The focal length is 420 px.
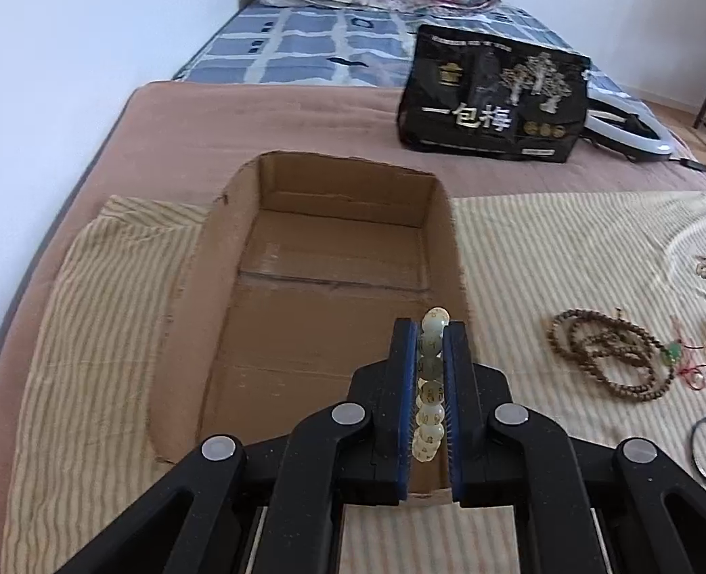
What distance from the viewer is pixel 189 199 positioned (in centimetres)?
39.2

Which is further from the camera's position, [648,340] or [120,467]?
[648,340]

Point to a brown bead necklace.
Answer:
(607, 351)

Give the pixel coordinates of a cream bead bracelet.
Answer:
[431,394]

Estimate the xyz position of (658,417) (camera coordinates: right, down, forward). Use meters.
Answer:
(0.236, 0.117, 0.259)

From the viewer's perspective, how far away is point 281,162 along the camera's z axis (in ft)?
1.13

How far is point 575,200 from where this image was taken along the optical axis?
43.0cm

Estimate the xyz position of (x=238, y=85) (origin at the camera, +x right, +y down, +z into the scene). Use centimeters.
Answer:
(-18.2, -29.1, 55.9)

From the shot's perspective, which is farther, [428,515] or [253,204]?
[253,204]

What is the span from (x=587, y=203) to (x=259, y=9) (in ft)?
3.26

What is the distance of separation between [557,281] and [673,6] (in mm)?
2031

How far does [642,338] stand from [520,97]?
0.32m

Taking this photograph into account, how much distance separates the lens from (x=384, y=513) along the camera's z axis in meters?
0.23

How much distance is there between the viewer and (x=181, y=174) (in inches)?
16.42

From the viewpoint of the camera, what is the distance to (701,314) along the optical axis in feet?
1.06

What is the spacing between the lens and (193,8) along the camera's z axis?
0.65m

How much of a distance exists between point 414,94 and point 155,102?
36.1 cm

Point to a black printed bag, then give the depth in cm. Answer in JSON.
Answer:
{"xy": [493, 101], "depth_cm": 43.8}

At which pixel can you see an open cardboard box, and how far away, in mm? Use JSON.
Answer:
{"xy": [316, 274], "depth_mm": 335}

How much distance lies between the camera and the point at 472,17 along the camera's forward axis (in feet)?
3.37

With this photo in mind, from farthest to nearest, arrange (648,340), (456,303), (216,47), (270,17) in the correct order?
(270,17)
(216,47)
(648,340)
(456,303)
